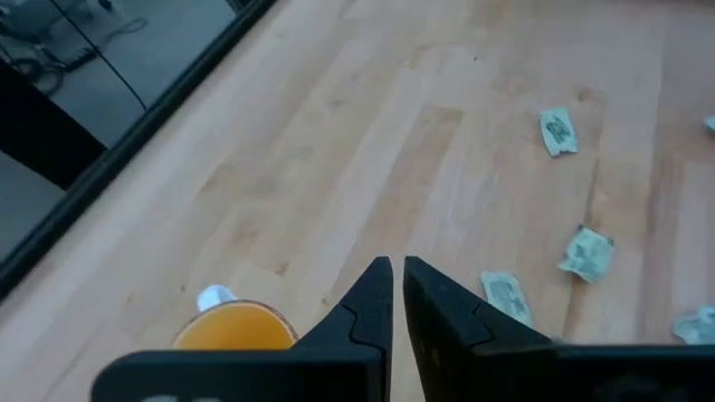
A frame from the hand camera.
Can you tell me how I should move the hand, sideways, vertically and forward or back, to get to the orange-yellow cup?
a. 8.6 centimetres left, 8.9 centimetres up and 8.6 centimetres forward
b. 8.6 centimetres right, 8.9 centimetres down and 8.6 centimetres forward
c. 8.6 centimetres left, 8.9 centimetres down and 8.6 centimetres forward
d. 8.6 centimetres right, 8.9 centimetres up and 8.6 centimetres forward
c
